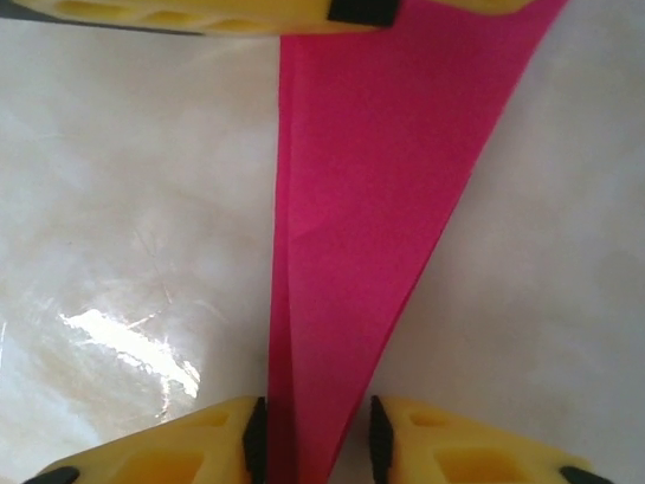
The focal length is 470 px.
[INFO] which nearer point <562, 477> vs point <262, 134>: Point <562, 477>
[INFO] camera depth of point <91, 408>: 9.8cm
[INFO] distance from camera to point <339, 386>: 8.5cm
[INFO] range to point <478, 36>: 8.6cm
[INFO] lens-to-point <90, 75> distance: 9.6cm
